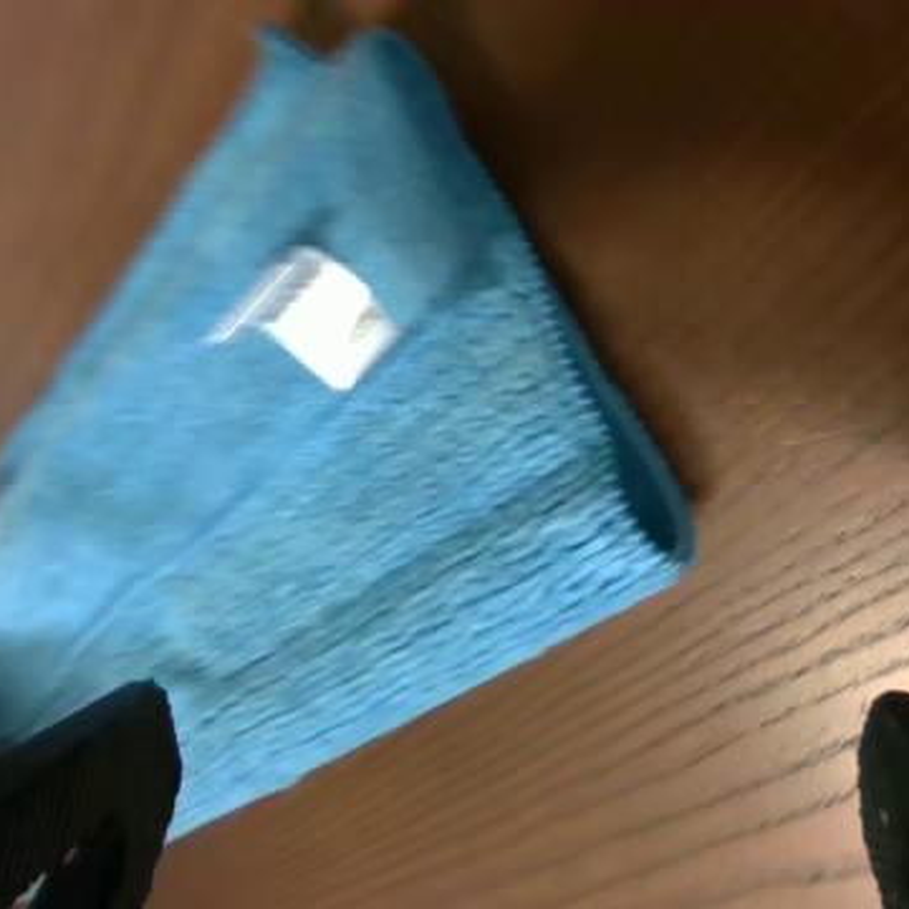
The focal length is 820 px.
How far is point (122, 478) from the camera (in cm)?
20.7
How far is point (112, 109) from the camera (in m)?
0.195
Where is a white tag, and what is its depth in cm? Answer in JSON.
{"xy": [324, 316], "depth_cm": 16.0}
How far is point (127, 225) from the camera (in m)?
0.203
